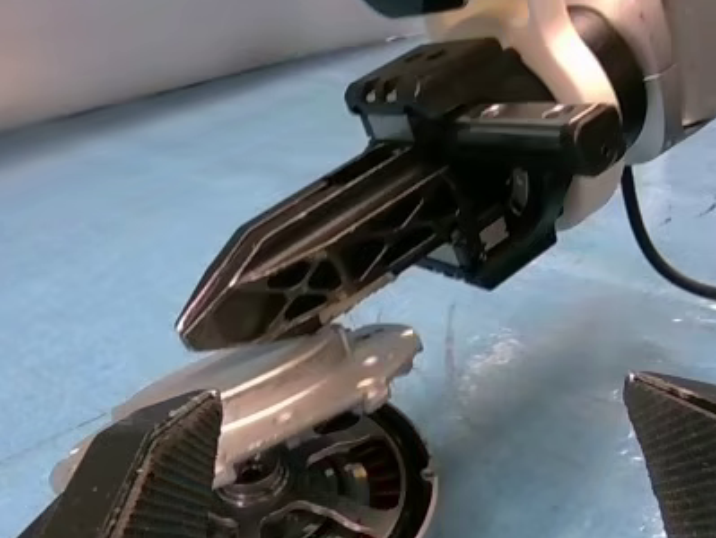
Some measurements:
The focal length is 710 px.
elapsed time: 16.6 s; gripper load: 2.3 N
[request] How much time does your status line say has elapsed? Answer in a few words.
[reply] 16.6 seconds
[request] Estimate the distance between the camera and pixel (503, 146). Use metres. Just the number.
[reply] 0.157
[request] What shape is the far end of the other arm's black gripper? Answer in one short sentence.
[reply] It tapers to a blunt point.
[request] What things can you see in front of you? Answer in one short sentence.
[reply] I see another robot arm with a black gripper, a silvery metal cover, a round motor-like part, a black cable and a blue surface.
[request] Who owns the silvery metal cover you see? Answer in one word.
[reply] Unknown
